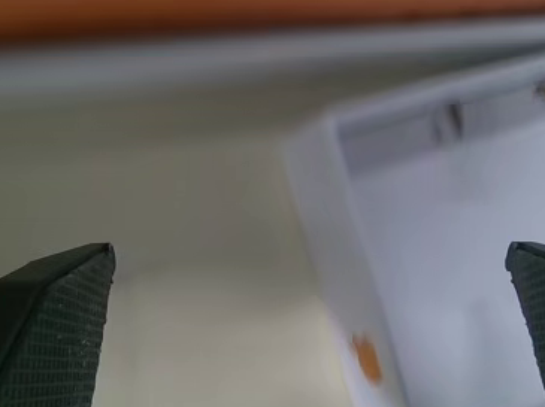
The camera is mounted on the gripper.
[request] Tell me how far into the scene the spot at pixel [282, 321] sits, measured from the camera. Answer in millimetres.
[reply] roughly 137 millimetres
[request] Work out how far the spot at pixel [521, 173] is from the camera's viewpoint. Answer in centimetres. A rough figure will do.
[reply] roughly 16 centimetres
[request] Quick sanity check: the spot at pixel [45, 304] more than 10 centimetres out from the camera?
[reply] no
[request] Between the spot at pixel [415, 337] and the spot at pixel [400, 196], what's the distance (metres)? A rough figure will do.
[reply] roughly 0.04 metres
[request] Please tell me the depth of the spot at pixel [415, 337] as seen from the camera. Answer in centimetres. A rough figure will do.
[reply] roughly 15 centimetres
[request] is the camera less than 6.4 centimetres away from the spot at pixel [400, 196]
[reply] no
